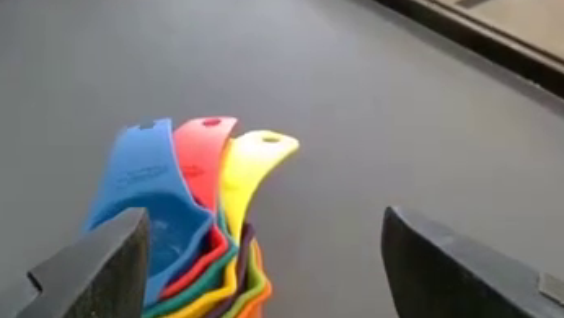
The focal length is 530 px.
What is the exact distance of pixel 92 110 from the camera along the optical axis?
38.3cm

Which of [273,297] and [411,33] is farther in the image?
[411,33]

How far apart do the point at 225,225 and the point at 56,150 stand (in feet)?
0.655

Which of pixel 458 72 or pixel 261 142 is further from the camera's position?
pixel 458 72

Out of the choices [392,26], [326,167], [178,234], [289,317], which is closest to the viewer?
[178,234]

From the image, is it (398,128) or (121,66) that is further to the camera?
(121,66)

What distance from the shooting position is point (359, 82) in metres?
0.388

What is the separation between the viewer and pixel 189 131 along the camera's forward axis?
10.41 inches

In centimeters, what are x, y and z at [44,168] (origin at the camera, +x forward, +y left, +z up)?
(33.9, 15.4, -0.6)

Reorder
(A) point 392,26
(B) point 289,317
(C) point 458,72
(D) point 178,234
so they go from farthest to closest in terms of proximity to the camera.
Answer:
(A) point 392,26
(C) point 458,72
(B) point 289,317
(D) point 178,234

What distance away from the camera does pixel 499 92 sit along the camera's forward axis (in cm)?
36.8

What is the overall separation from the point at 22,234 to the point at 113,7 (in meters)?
0.283

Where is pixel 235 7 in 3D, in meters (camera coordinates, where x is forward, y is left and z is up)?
(0.487, 0.043, 0.137)

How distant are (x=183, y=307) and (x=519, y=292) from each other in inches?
5.10

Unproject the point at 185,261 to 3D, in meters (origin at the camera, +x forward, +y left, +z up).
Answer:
(0.185, 0.034, -0.035)

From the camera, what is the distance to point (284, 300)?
258mm

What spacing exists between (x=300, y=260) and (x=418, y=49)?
0.695 ft

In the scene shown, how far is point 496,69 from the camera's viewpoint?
1.272 ft

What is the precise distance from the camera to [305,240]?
0.936ft

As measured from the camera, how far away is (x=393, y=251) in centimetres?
10.7

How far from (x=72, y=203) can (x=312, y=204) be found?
0.142 m

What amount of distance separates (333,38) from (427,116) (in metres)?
0.117

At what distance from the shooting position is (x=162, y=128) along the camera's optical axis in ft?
0.877
